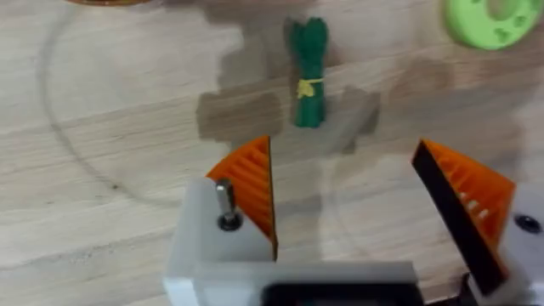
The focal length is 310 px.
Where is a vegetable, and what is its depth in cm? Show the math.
Location: (307, 72)
Opposite edges: (307, 19), (307, 127)
Size in the image = 127 - 19 = 108 px
Real size: about 9.7 cm
Depth = focal length * real size / size in the image = 310 * 9.7 / 108 = 27.8 cm
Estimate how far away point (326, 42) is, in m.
0.29
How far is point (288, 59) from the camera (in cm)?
30.3
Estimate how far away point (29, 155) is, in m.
0.29
